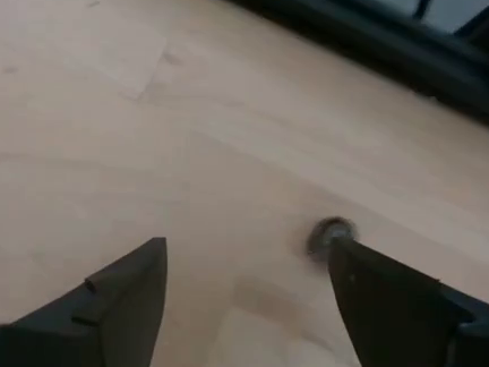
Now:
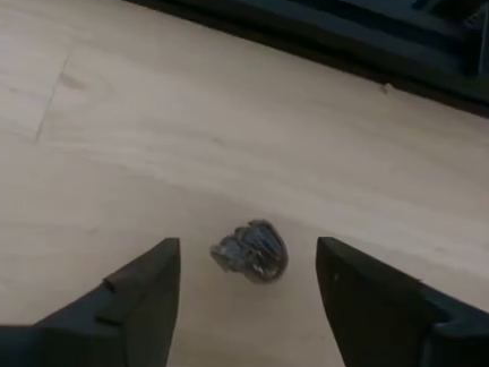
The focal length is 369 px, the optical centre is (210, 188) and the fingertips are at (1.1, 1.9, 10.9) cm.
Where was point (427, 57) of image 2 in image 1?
[465, 78]
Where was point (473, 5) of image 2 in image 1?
out of view
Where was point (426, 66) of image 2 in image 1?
[464, 85]
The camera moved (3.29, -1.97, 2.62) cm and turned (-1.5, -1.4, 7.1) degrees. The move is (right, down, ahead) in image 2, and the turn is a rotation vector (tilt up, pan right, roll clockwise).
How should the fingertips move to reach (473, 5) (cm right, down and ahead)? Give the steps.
Same point in image 1: out of view, so can't triangulate
Estimated depth: about 14.5 cm
Right of the camera: about 10.5 cm
Down from the camera: about -7.3 cm
From the fingertips = (right, down, depth) - fingertips = (10.5, -7.3, 14.5) - (1.1, 1.9, 10.9) = (9.4, -9.2, 3.6) cm
Would closing now pinch that exact spot? no
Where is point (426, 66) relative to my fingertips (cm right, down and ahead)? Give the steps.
Same point in image 1: (464, 85)
Lens distortion: small
Corrected for the turn = (464, 85) rotated by (1.5, 1.4, -7.1) degrees = (464, 41)
Shift in x = 464 - 426 = 38 px
Pixels from centre = 464 - 210 = 254 px
Depth = (focal length * move right - pixels from centre * move ahead) / shift = (369 * 3.29 - 254 * 2.62) / 38 = (1214.01 - 665.48) / 38 = 548.53 / 38 = 14.4 cm
Right of the camera = (x - centre x) * depth / focal length = (426 - 210) * 14.4 / 369 = 8.4 cm
Down from the camera = (y - centre y) * depth / focal length = (66 - 188) * 14.4 / 369 = -4.8 cm
From the fingertips = (right, down, depth) - fingertips = (8.4, -4.8, 14.4) - (1.1, 1.9, 10.9) = (7.3, -6.7, 3.5) cm
Would closing now pinch that exact spot? no
